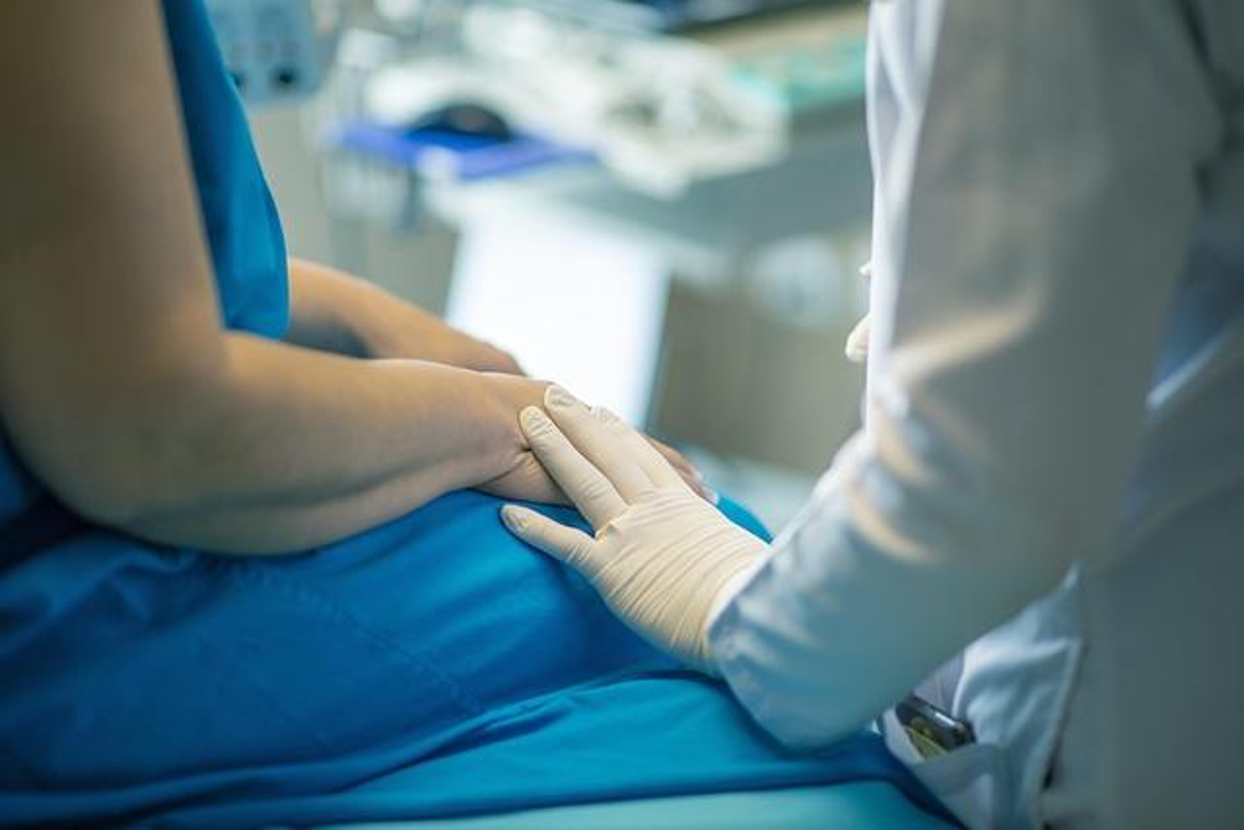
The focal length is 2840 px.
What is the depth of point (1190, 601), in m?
1.385
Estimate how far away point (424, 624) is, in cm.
145.2
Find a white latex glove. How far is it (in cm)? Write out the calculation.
Position in the image: (634, 527)
Opposite edges: (531, 407), (712, 671)
Apparent span = sqrt((712 - 531)^2 + (671 - 407)^2) = 320 px
Actual span ≈ 17.0 cm
Depth = focal length * actual span / apparent span = 2840 * 17.0 / 320 = 150.9 cm
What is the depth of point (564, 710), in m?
1.463
